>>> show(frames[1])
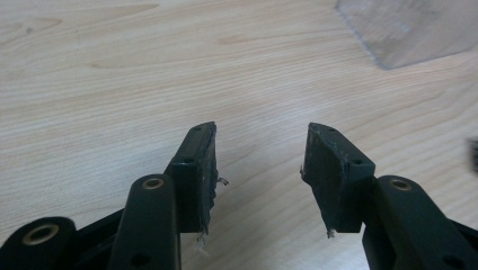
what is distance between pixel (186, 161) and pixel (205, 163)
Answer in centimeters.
about 0.9 centimetres
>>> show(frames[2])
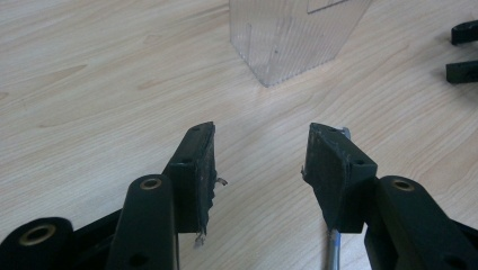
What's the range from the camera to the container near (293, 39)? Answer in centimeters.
about 20.2 centimetres
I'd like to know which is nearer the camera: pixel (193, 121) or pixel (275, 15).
pixel (275, 15)
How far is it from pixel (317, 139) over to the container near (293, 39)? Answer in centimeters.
about 13.3 centimetres
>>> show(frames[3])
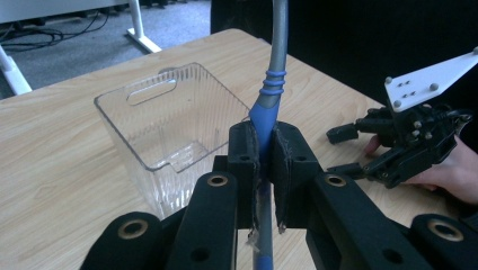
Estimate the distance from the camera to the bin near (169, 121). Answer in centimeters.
about 28.3 centimetres
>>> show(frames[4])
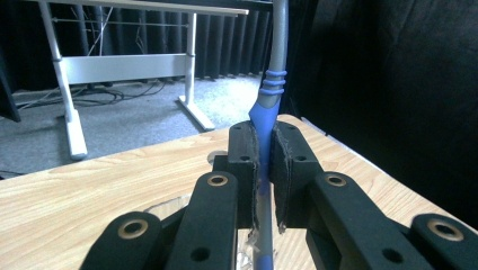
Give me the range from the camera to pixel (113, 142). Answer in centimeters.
about 132.5 centimetres
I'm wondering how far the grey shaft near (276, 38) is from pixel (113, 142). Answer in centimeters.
about 141.9 centimetres
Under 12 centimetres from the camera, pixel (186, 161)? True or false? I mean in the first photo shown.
true
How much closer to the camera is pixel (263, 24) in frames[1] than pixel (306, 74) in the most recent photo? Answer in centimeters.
129.0 centimetres
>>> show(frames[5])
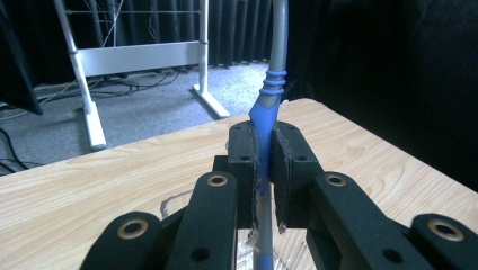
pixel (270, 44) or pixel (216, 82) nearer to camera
pixel (216, 82)
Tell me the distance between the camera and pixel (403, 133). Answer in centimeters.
about 117.3 centimetres
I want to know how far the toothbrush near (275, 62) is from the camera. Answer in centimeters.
about 9.4 centimetres
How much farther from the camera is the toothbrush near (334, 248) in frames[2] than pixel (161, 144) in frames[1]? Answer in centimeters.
3.8 centimetres
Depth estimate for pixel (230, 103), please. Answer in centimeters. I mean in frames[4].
about 197.4 centimetres
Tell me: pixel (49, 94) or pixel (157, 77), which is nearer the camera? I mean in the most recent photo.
pixel (49, 94)
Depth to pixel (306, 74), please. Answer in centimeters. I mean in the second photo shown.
about 26.6 centimetres
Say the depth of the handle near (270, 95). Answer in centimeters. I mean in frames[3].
about 9.3 centimetres
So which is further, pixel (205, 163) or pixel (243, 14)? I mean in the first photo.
pixel (243, 14)
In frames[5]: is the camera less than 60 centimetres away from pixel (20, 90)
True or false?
false
